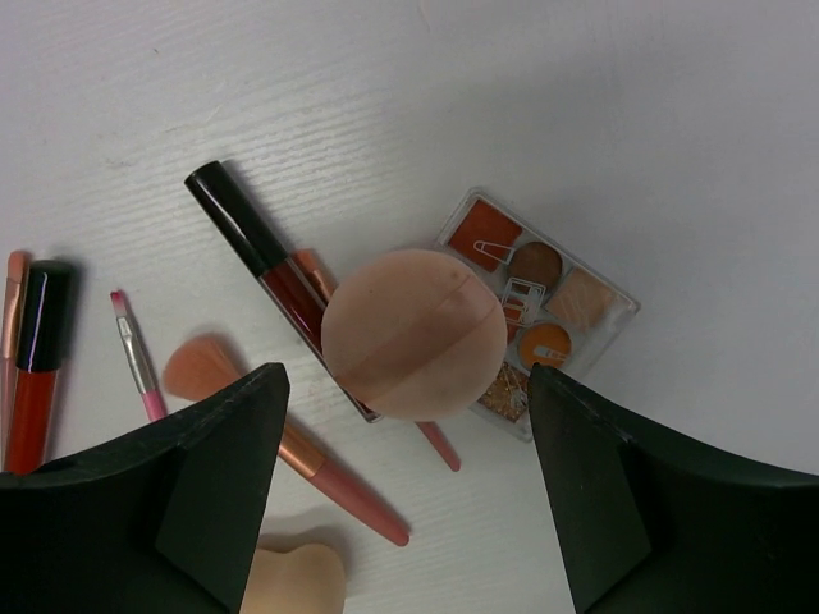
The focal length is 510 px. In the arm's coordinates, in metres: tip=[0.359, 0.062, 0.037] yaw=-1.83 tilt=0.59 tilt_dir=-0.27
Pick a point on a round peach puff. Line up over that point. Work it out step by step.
Round peach puff: pixel (412, 334)
Going straight down, the gripper lands at: (405, 360)
Gap right in the picture ≈ 0.003 m
Gap up in the picture ≈ 0.009 m
Picture right, in the arm's axes = (cos(yaw), sin(yaw)) = (cos(-1.83), sin(-1.83)) = (-0.256, -0.967)
Picture up, in the arm's axes = (-sin(yaw), cos(yaw)) = (0.967, -0.256)
Move = gap right × picture right + gap up × picture up = 0.003 × (-0.256, -0.967) + 0.009 × (0.967, -0.256) = (0.008, -0.005) m
Goal = tip + move = (0.359, 0.062) + (0.008, -0.005) = (0.367, 0.057) m
Distance to move = √(0.008² + (-0.005)²) = 0.009 m
Lined up before moving (within 0.02 m)? 0.009 < 0.02, so yes
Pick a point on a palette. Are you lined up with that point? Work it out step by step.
Palette: pixel (568, 308)
Going straight down, the gripper lands at: (405, 360)
Gap right in the picture ≈ 0.057 m
Gap up in the picture ≈ 0.012 m
Picture right, in the arm's axes = (cos(yaw), sin(yaw)) = (cos(-1.83), sin(-1.83)) = (-0.256, -0.967)
Picture up, in the arm's axes = (-sin(yaw), cos(yaw)) = (0.967, -0.256)
Move = gap right × picture right + gap up × picture up = 0.057 × (-0.256, -0.967) + 0.012 × (0.967, -0.256) = (-0.003, -0.058) m
Goal = tip + move = (0.359, 0.062) + (-0.003, -0.058) = (0.356, 0.004) m
Distance to move = √((-0.003)² + (-0.058)²) = 0.058 m
Lined up (within 0.02 m)? 0.058 ≥ 0.02, so no
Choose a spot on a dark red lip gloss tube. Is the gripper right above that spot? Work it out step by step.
Dark red lip gloss tube: pixel (257, 250)
Going straight down, the gripper lands at: (405, 360)
Gap right in the picture ≈ -0.047 m
Gap up in the picture ≈ 0.034 m
Picture right, in the arm's axes = (cos(yaw), sin(yaw)) = (cos(-1.83), sin(-1.83)) = (-0.256, -0.967)
Picture up, in the arm's axes = (-sin(yaw), cos(yaw)) = (0.967, -0.256)
Move = gap right × picture right + gap up × picture up = -0.047 × (-0.256, -0.967) + 0.034 × (0.967, -0.256) = (0.045, 0.037) m
Goal = tip + move = (0.359, 0.062) + (0.045, 0.037) = (0.404, 0.099) m
Distance to move = √(0.045² + 0.037²) = 0.058 m
Lined up (within 0.02 m)? 0.058 ≥ 0.02, so no
